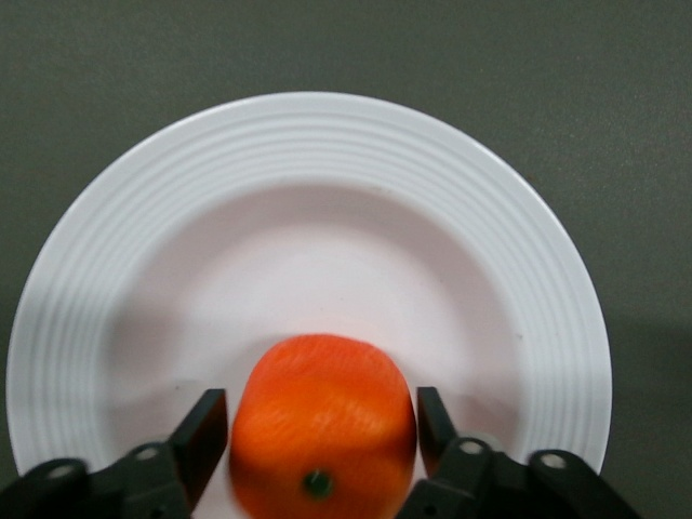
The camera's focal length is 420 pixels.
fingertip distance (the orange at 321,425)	0.04 m.
